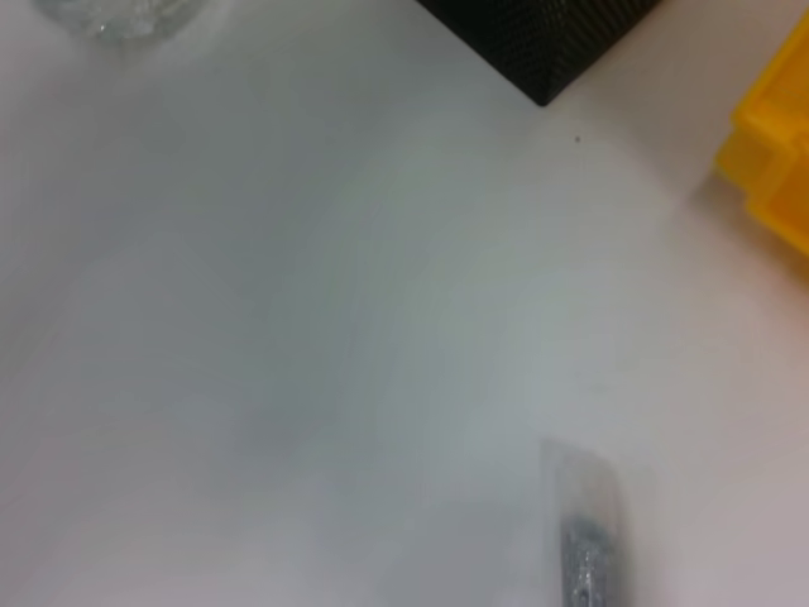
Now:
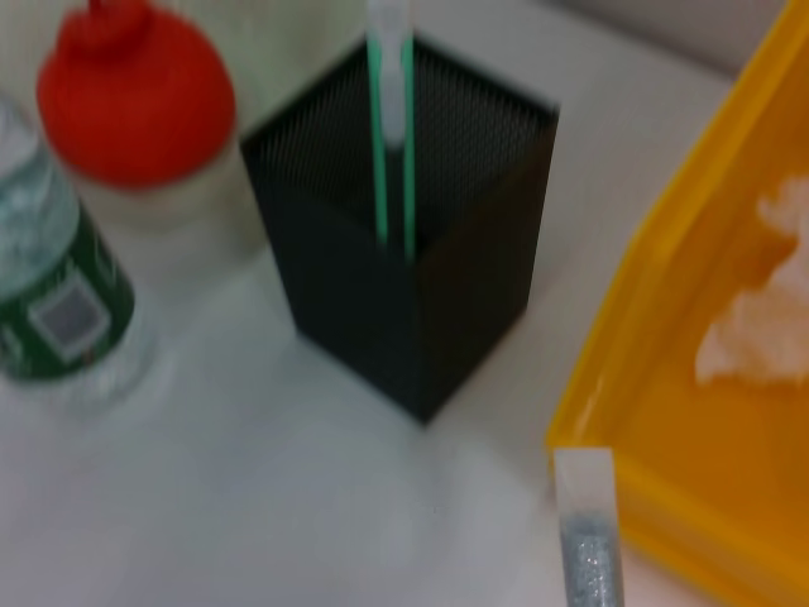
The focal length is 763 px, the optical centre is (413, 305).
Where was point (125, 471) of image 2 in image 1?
[172, 122]
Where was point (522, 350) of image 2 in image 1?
[684, 27]
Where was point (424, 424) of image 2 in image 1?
[542, 109]
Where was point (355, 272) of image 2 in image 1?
out of view
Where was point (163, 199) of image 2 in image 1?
out of view
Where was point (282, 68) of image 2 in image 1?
out of view
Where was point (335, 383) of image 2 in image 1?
[434, 45]
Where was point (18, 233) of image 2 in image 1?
out of view
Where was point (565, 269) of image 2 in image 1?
out of view
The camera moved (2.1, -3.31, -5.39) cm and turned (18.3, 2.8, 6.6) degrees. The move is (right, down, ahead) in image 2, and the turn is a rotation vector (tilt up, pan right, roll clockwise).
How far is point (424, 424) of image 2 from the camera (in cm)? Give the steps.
Match in image 1: (542, 109)
Lens distortion: small
With the camera's turn undone = (542, 109) rotated by (-18.3, -2.8, -6.6) degrees = (492, 346)
Disparity in y = 346 - 424 = -78 px
Pixels from centre = 346 - 305 = 41 px
Depth = (focal length * move down - pixels from centre * move ahead) / disparity = (763 * (-3.31) - 41 * (-5.39)) / (-78) = (-2525.53 - (-220.99)) / (-78) = -2304.54 / (-78) = 29.5 cm
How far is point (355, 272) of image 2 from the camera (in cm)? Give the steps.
Match in image 1: out of view, so can't triangulate
Depth ~ 23.7 cm
